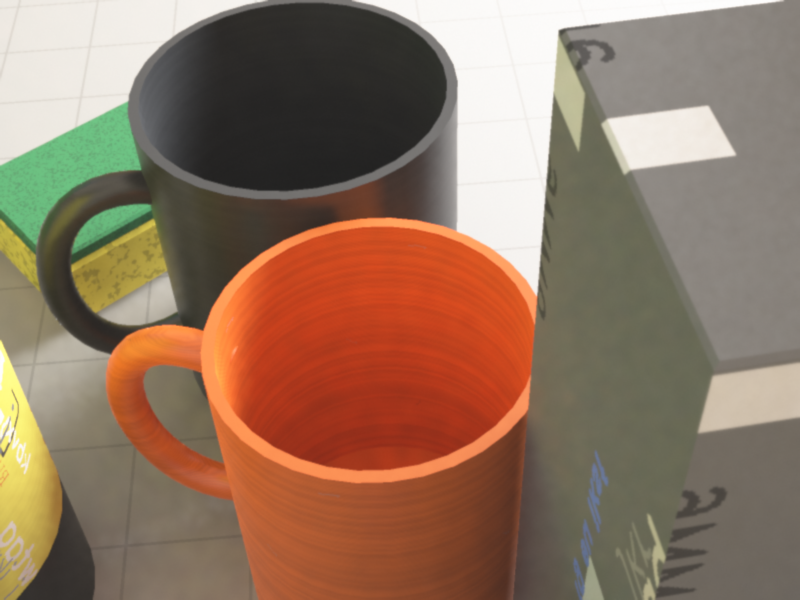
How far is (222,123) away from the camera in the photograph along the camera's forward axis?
37.2 centimetres

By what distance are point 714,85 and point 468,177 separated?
287mm

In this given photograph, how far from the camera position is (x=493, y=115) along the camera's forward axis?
48.0 centimetres

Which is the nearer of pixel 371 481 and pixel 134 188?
pixel 371 481

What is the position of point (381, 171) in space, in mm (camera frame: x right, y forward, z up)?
(-5, 298, 33)

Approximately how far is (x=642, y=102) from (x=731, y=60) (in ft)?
0.057

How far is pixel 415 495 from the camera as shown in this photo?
246 millimetres

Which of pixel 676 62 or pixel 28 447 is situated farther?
pixel 28 447

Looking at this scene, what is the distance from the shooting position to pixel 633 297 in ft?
0.528

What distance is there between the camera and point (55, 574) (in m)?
0.305

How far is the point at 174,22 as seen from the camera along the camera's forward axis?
534mm

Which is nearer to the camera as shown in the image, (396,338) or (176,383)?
(396,338)

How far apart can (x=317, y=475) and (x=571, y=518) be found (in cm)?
5.4

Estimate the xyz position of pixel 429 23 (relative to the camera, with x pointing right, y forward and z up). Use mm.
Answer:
(13, 527, 126)

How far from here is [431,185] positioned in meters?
0.315

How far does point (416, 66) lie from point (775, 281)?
22.1cm

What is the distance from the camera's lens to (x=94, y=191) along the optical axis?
0.318m
